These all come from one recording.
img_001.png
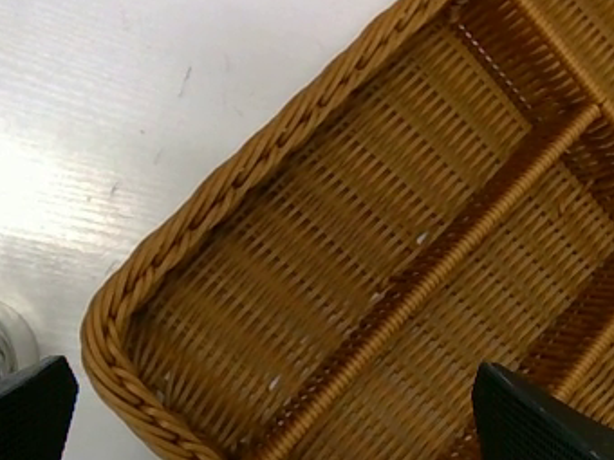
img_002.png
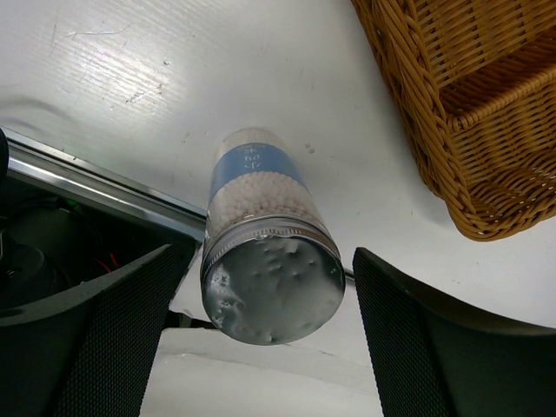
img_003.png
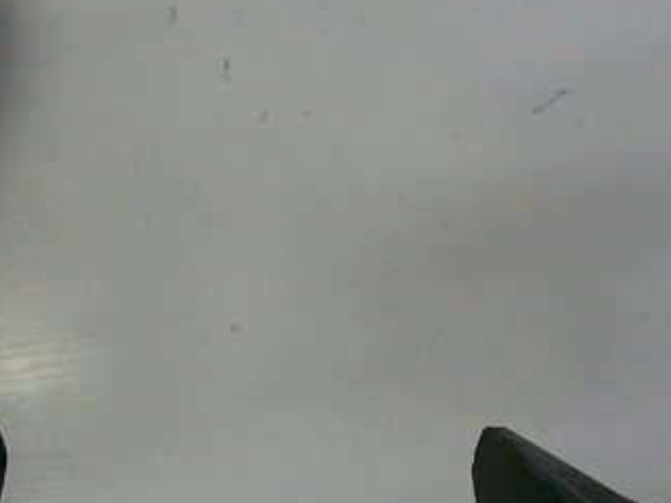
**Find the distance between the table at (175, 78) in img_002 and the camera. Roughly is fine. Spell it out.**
twenty-three centimetres

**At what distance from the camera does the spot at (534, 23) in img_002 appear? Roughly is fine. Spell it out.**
twenty-three centimetres

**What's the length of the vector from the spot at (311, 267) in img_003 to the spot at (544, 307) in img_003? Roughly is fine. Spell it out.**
eleven centimetres

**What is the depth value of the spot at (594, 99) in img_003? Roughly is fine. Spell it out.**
forty centimetres

